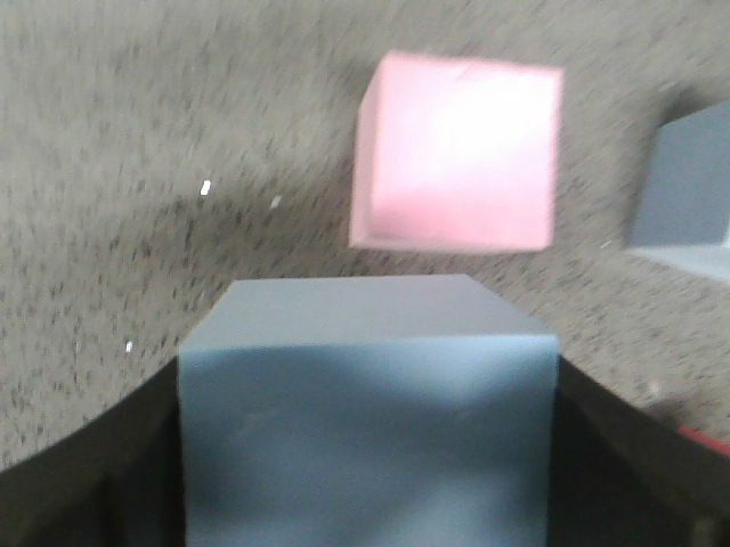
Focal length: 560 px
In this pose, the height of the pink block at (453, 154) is 0.061 metres.
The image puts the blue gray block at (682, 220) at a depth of 0.225 metres.
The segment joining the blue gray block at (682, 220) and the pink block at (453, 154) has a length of 0.105 metres.
